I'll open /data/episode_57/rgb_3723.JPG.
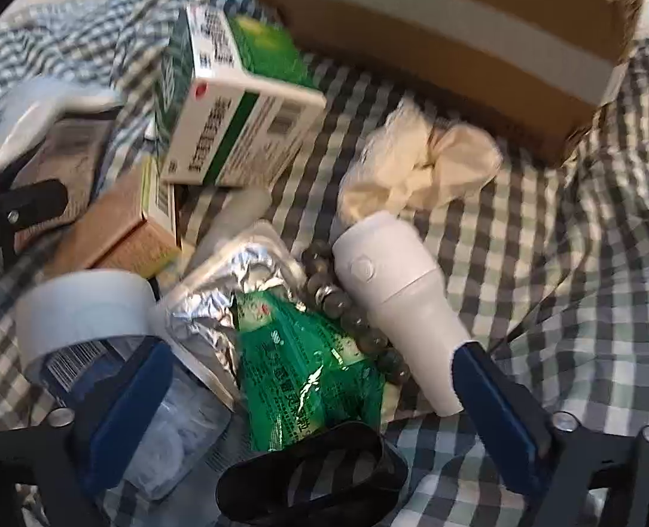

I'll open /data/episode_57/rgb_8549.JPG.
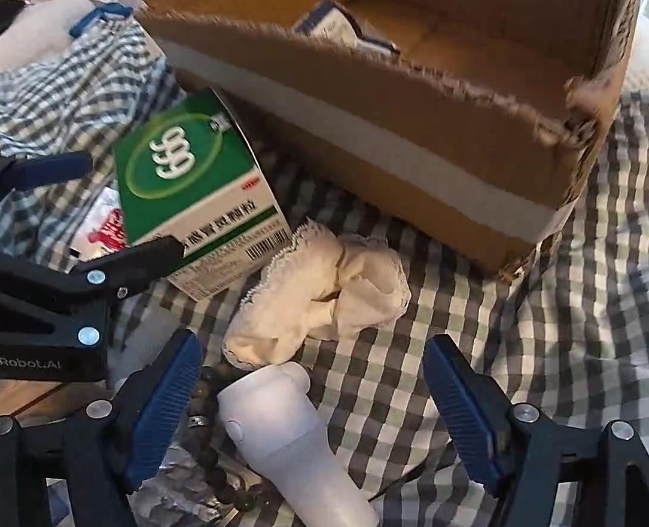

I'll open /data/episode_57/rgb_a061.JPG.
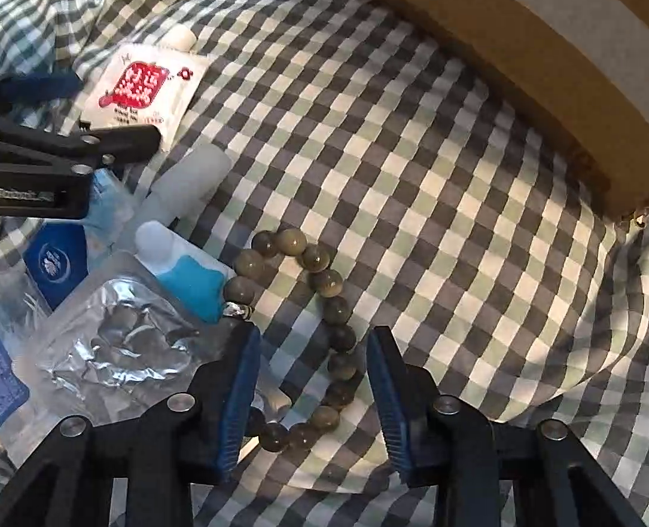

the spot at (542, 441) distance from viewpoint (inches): 2.4
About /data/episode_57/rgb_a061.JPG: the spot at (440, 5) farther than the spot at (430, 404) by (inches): 2.5
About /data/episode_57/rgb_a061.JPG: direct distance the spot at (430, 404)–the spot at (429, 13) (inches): 7.0
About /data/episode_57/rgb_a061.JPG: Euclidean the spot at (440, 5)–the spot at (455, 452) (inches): 7.1
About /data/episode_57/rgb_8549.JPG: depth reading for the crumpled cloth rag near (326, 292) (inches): 7.1
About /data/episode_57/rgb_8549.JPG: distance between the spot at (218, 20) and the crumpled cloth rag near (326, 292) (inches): 5.3
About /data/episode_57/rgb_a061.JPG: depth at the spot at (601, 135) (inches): 4.5
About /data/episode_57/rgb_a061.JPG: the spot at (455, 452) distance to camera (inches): 2.4
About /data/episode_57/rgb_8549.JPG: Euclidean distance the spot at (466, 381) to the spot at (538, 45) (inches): 11.5
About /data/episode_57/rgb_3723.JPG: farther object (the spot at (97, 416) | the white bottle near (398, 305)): white bottle near (398, 305)
